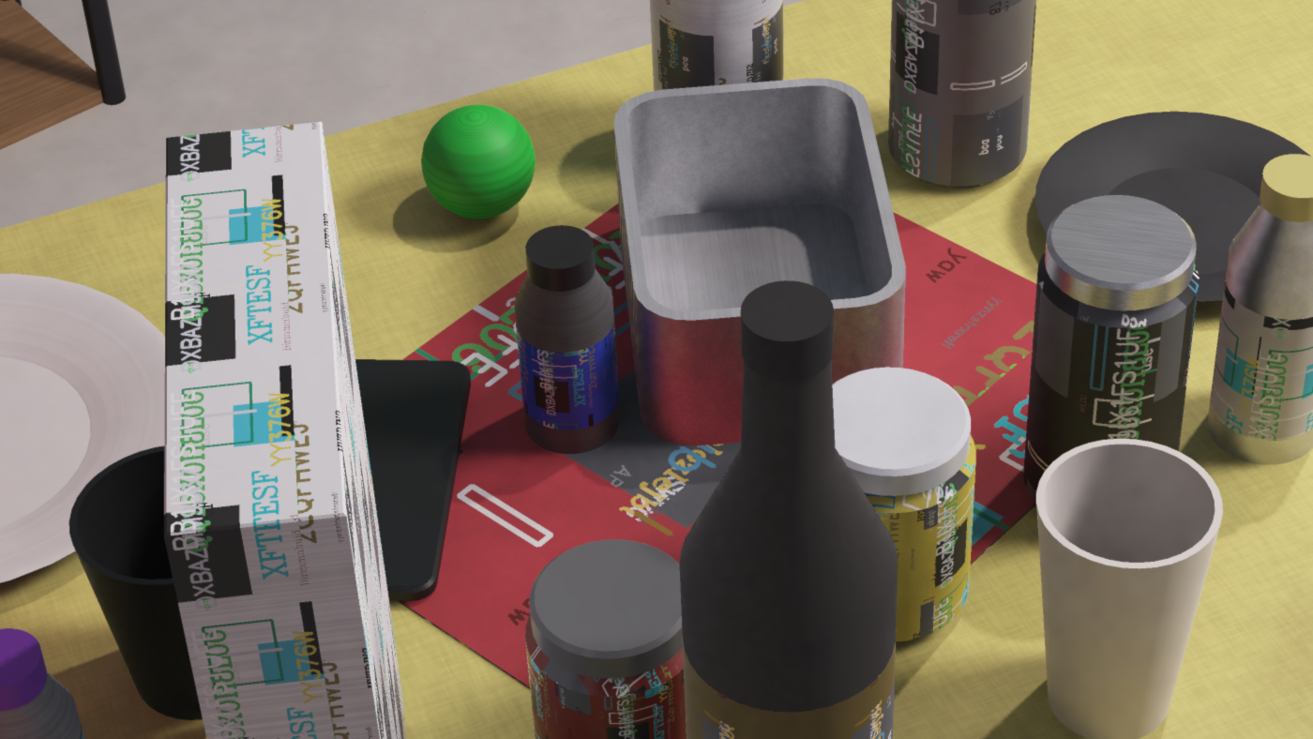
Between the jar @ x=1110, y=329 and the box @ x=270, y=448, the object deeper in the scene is the jar.
